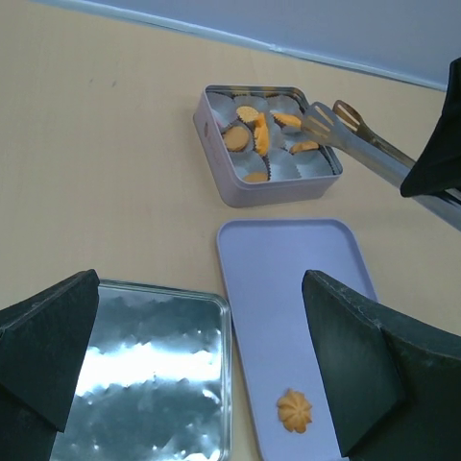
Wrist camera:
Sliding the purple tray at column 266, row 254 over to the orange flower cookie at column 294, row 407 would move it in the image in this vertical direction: down.
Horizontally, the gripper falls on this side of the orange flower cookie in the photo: left
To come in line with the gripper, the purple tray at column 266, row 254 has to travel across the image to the left.
